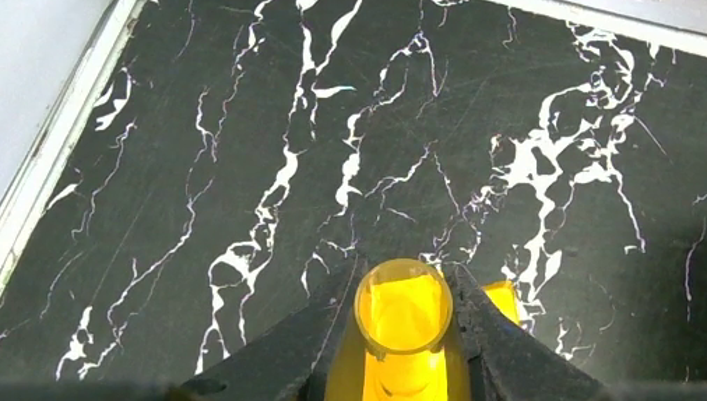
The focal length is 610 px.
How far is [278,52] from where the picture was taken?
0.350 metres

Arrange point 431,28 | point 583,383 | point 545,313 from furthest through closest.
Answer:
point 431,28 > point 545,313 > point 583,383

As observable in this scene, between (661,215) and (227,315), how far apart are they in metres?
0.226

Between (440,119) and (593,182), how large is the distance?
0.087 meters

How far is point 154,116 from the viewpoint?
1.138 ft

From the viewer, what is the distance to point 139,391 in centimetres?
3.6

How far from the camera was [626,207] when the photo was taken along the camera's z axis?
11.75 inches

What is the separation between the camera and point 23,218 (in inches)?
13.61

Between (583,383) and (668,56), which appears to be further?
(668,56)

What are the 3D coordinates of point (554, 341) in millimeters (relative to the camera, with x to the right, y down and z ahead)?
(97, 68, 283)

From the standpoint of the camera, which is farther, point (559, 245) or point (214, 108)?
point (214, 108)

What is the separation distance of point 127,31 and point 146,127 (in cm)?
6.7

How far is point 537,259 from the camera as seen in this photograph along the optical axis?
0.296 meters

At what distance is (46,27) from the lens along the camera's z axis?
370 mm

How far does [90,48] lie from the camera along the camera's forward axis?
381mm

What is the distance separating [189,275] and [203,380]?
0.243m

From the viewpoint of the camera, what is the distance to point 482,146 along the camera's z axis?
0.318 m

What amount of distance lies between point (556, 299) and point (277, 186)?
0.508 ft

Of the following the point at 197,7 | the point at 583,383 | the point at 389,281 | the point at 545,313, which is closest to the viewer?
the point at 583,383

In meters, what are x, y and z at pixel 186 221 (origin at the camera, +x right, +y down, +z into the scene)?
(-0.086, 0.011, 0.325)

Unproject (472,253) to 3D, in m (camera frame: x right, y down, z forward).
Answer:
(0.061, 0.027, 0.301)

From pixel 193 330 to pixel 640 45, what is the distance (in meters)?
0.284

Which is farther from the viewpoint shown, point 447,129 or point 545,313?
point 447,129
